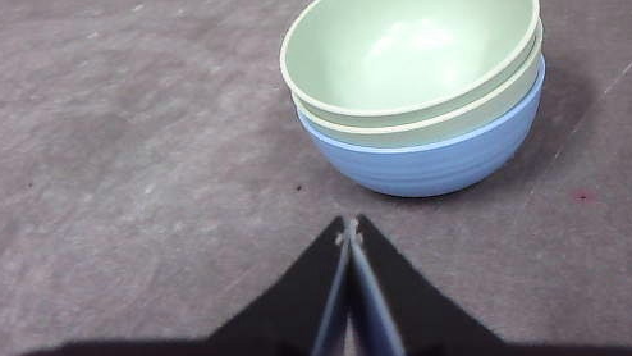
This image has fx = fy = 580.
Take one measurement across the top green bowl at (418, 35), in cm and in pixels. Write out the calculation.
True span ≈ 12.7 cm
Edge pixels: (284, 77), (537, 1)
Apparent span = sqrt((537 - 284)^2 + (77 - 1)^2) = 264 px
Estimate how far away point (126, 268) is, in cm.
32.7
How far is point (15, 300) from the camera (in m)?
0.326
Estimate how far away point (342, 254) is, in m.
0.109
